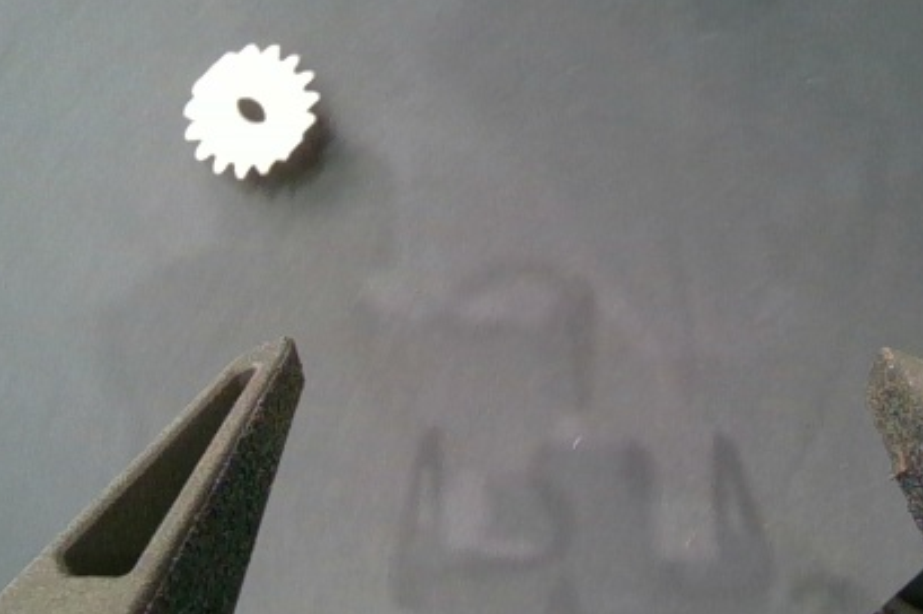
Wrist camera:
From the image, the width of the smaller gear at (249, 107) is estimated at 4.6 cm.
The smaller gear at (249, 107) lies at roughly 25.3 cm from the camera.
